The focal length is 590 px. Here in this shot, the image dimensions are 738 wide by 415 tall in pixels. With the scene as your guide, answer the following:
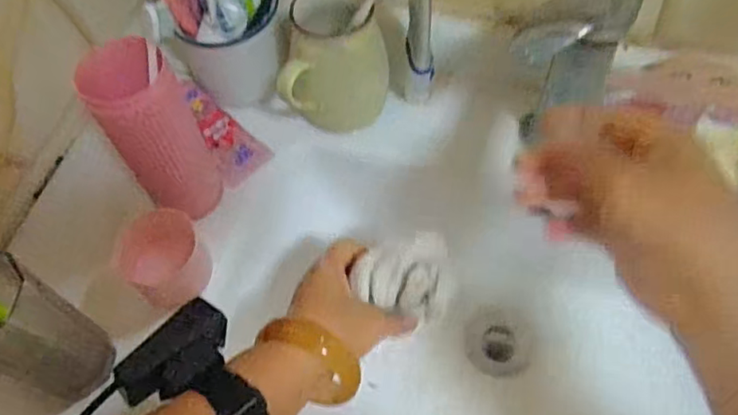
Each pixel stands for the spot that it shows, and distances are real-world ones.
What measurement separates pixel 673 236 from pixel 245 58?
0.41 m

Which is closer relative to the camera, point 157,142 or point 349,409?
point 157,142

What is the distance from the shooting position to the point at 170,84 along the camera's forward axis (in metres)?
0.41

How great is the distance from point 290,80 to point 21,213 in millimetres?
254

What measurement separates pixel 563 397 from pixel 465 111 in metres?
0.27

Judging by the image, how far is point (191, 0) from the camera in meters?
0.51

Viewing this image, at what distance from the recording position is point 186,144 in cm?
44.2

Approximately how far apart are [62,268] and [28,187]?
0.244ft

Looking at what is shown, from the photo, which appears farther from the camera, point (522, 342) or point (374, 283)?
point (522, 342)

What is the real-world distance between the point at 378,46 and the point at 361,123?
6.8 cm

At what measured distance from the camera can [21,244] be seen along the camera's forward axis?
1.591ft

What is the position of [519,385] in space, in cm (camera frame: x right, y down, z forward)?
(13.8, 16.4, 55.3)

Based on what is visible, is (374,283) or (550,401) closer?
(374,283)

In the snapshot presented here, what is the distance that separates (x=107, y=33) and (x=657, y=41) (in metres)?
0.48

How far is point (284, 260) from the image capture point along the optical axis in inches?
20.94

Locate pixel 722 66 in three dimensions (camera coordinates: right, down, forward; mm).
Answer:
(275, -110, 472)

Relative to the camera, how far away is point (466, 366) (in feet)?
1.84

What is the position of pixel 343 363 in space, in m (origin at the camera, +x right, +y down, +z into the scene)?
(-0.016, 0.100, 0.380)

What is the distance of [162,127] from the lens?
418 millimetres

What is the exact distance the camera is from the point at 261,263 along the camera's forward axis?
0.52m

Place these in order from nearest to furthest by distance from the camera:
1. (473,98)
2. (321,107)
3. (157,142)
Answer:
1. (157,142)
2. (321,107)
3. (473,98)

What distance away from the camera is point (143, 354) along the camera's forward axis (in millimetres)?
344

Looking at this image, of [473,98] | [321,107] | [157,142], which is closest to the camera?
[157,142]
